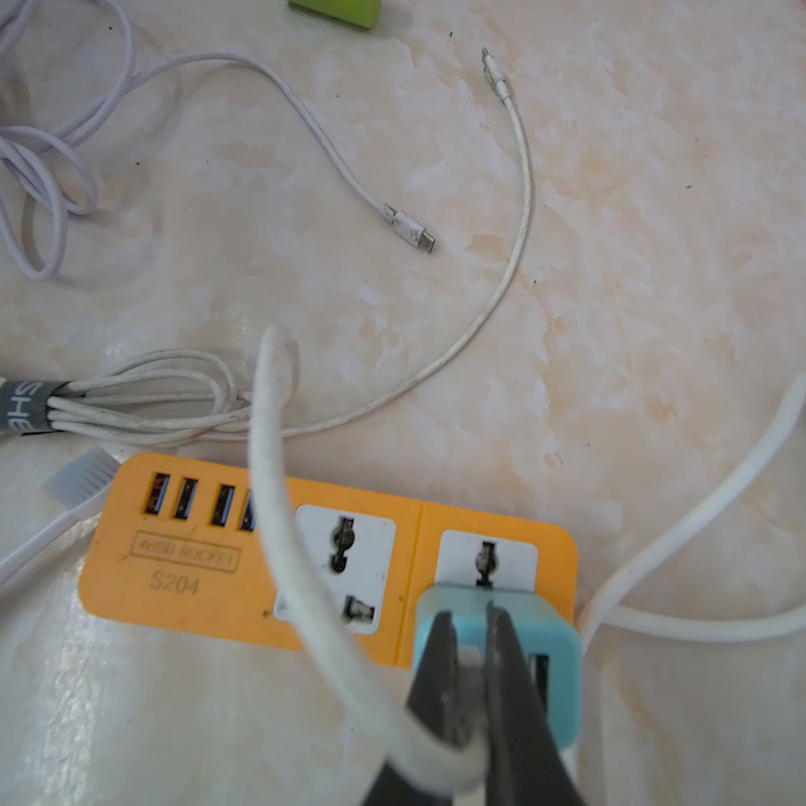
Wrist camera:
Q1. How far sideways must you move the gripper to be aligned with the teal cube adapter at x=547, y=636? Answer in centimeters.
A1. 1.9 cm right, approximately.

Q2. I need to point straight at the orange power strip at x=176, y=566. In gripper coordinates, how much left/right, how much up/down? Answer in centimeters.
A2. Move 9.1 cm left and 2.1 cm down.

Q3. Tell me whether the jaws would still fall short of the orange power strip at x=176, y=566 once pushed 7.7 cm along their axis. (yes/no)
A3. No

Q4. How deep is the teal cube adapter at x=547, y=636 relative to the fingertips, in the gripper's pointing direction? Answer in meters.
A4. Approximately 0.010 m.

